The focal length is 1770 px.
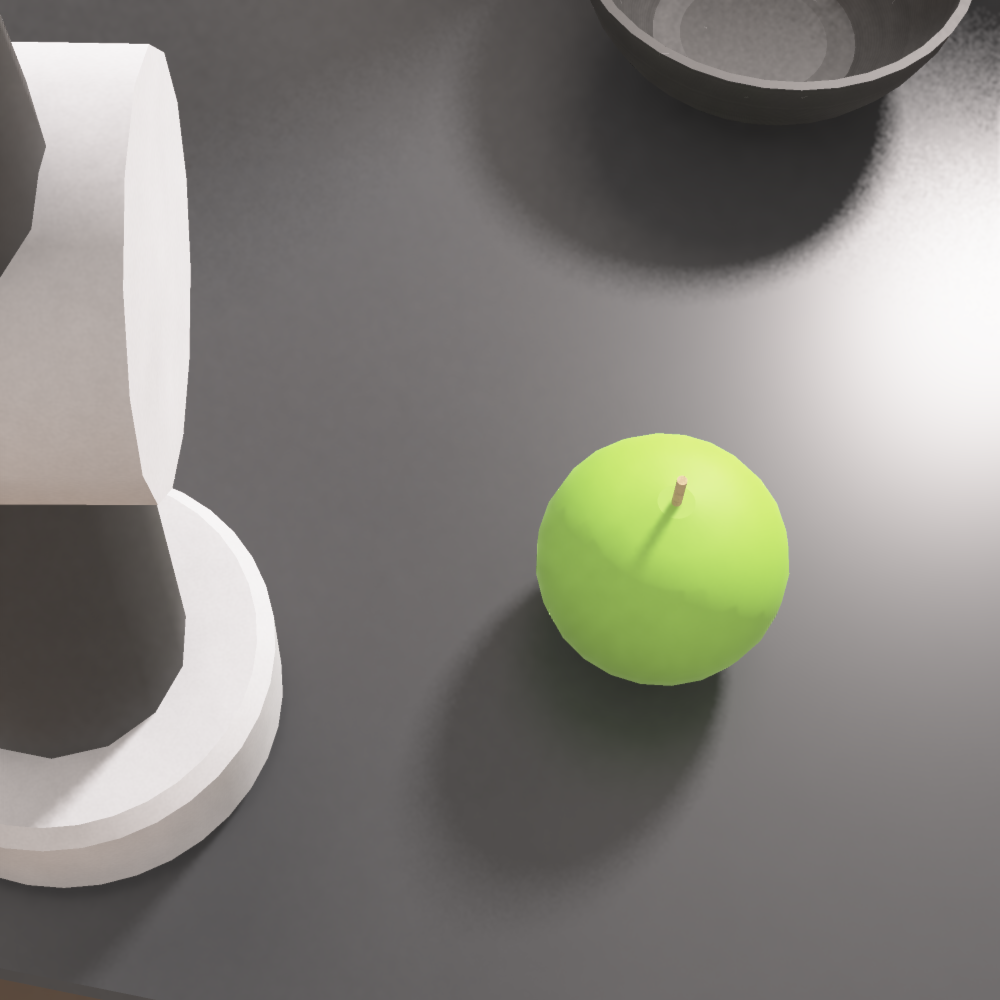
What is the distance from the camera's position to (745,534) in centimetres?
41.7

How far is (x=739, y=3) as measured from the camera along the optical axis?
22.41 inches

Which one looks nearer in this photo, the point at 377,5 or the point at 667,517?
the point at 667,517

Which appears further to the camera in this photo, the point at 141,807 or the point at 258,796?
the point at 258,796

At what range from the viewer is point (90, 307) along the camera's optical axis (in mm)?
257

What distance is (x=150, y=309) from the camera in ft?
0.925

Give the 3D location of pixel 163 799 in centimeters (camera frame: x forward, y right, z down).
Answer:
(39.9, -7.6, 6.7)

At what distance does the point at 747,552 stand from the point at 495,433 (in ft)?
0.329

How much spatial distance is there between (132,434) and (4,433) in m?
0.019

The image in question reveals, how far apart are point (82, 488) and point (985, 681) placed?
26.6 centimetres

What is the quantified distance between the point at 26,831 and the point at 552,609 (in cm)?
13.3

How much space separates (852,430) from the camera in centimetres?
49.6

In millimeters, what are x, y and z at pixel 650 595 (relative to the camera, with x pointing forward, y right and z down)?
(411, 35, 22)

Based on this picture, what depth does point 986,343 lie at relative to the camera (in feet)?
1.680

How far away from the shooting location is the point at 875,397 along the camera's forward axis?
501mm

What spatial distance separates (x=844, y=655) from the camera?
461 mm

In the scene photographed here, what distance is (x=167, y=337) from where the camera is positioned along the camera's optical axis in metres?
0.301

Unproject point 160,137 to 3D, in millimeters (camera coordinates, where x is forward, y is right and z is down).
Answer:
(292, -56, -60)

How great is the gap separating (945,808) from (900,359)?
0.135 m

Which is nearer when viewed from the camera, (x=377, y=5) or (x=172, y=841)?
(x=172, y=841)

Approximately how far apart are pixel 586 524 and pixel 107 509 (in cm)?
12.7

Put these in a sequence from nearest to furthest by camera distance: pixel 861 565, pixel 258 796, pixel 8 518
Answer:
1. pixel 8 518
2. pixel 258 796
3. pixel 861 565

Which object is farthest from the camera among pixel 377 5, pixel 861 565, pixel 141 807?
pixel 377 5
